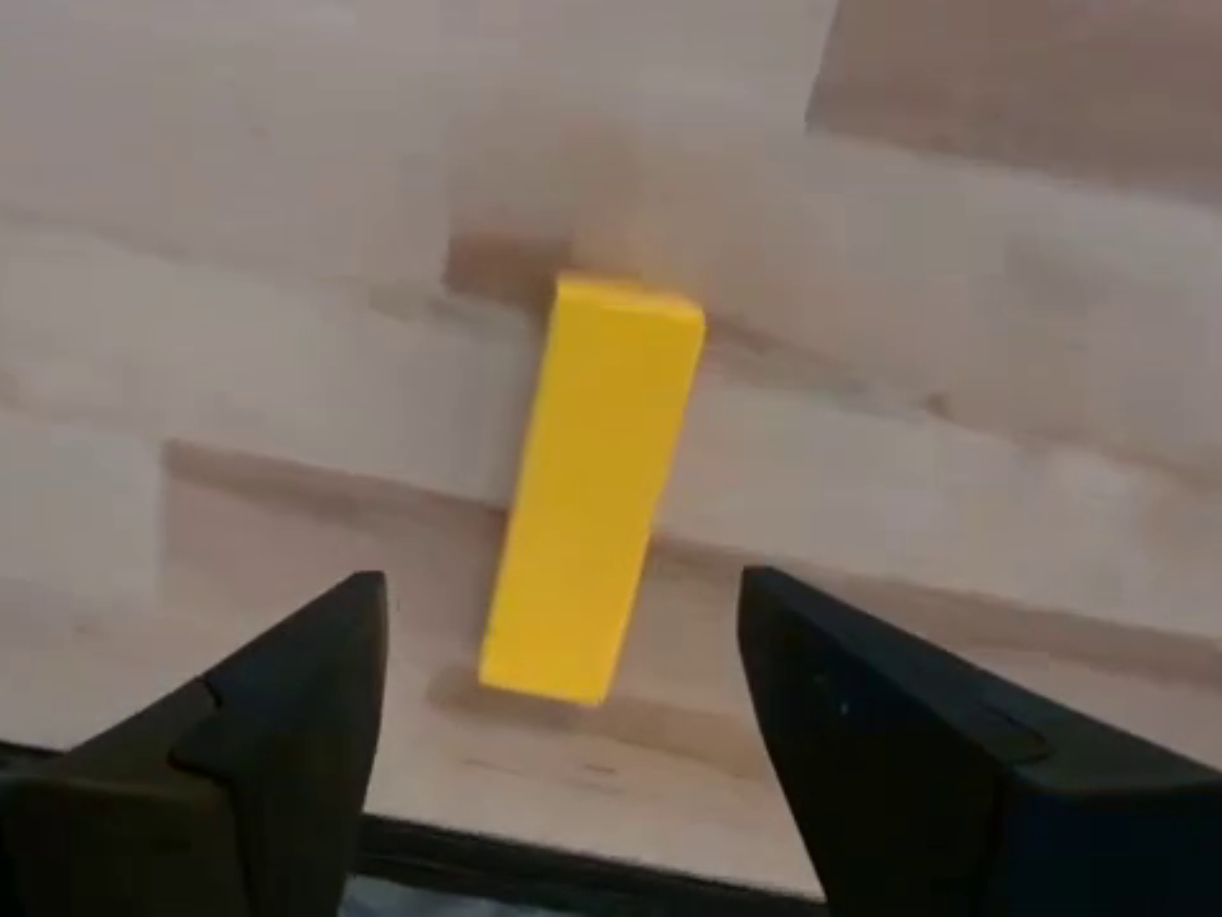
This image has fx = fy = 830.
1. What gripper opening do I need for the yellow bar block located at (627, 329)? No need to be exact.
Approx. 3cm.
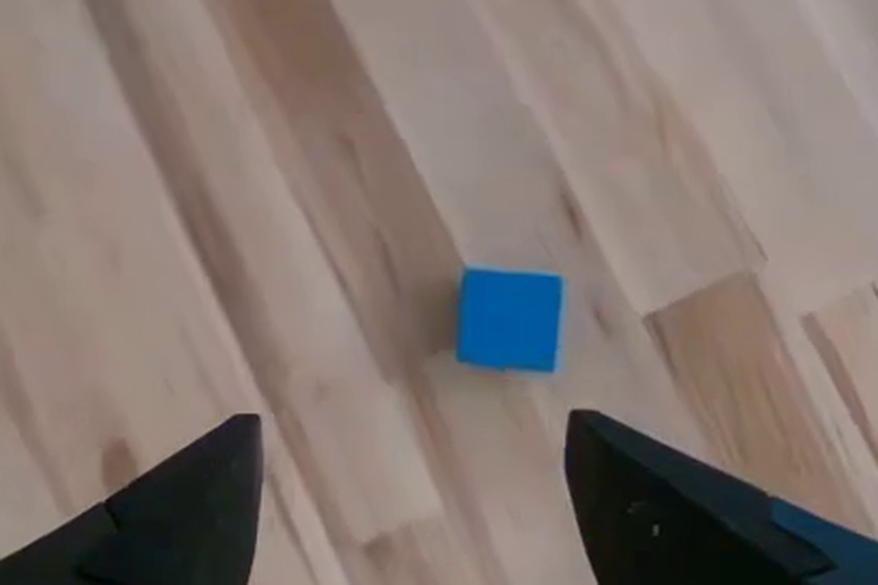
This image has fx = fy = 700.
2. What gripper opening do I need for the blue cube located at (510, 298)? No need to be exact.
Approx. 3cm.
